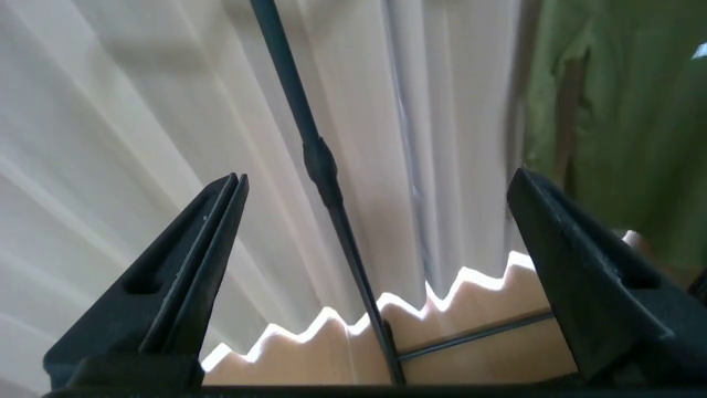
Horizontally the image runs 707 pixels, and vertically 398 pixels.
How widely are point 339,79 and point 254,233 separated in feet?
1.245

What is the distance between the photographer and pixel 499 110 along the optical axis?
67.4cm

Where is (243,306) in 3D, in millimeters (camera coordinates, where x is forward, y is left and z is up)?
(1016, 299, -307)

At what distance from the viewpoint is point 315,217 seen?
74.6 cm

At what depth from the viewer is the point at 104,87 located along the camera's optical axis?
50.4 cm

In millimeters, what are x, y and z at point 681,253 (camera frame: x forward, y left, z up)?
(562, -522, -88)

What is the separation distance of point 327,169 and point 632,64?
39.9 cm

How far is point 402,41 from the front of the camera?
0.536 m

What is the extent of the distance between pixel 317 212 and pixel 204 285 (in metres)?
0.635

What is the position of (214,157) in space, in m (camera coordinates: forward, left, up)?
(0.625, 0.233, 0.070)

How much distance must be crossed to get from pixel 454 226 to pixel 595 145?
40.4 centimetres

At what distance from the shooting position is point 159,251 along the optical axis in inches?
4.32

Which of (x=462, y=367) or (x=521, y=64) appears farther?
(x=462, y=367)

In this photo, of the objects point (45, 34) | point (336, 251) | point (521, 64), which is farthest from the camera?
point (336, 251)

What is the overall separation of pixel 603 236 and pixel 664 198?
0.576 metres

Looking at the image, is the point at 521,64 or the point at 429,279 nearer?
the point at 521,64

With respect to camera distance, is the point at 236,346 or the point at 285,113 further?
the point at 236,346

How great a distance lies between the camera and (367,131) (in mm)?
661

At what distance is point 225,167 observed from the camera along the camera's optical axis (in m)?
0.644

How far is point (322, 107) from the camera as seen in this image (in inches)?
24.77

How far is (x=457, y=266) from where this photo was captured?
1063 mm

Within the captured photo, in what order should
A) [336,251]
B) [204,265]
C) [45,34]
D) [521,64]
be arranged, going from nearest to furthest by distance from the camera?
[204,265] < [45,34] < [521,64] < [336,251]

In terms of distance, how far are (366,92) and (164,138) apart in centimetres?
33.0
